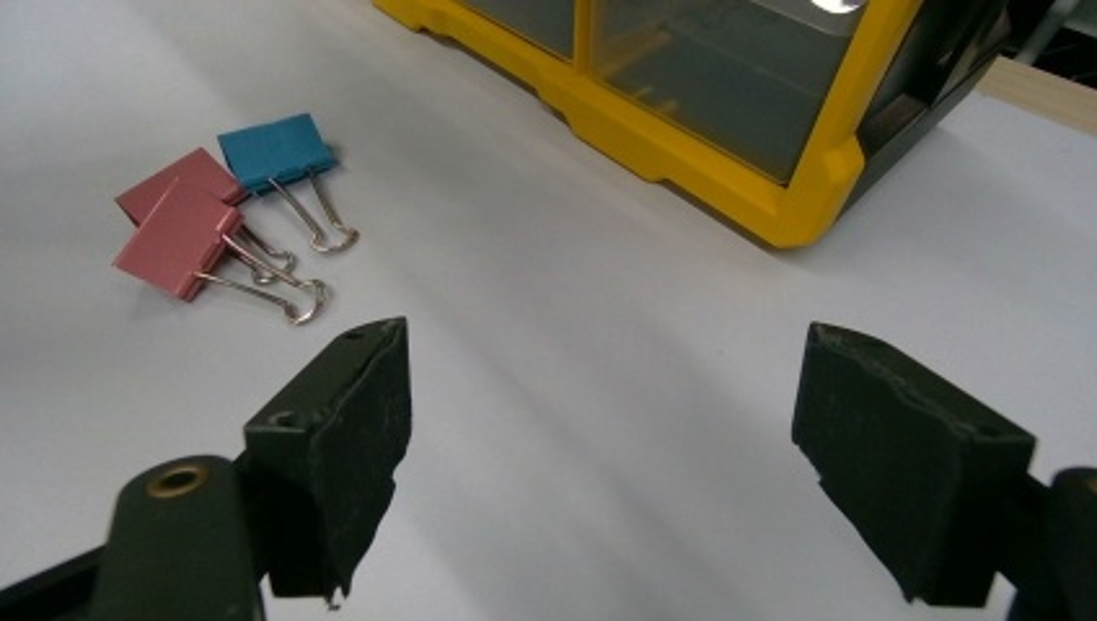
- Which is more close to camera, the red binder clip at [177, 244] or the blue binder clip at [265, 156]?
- the red binder clip
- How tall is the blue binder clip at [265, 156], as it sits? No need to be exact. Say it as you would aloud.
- twenty-three millimetres
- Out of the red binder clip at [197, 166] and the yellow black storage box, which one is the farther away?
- the red binder clip
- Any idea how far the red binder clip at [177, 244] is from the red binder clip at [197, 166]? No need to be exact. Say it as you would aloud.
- forty-seven millimetres
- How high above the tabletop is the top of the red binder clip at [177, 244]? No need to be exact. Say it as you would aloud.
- twenty-nine millimetres
